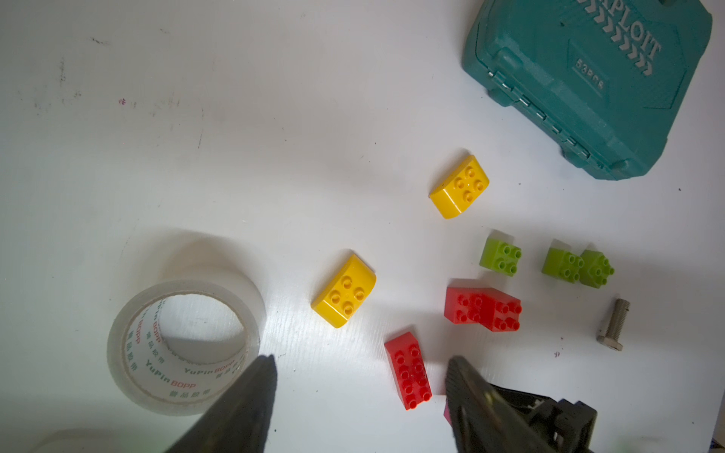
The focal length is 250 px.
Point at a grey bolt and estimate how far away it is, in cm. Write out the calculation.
Position in the image: (611, 324)
Edges: (608, 347), (625, 300)
Span in pixels = √((625 − 608)² + (347 − 300)²) = 50 px
True span ≈ 6.4 cm
Distance = focal length × true span ÷ span in pixels = 250 × 6.4 ÷ 50 = 32.0 cm
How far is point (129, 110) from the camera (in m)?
0.20
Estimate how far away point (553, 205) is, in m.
0.31
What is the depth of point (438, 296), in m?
0.28
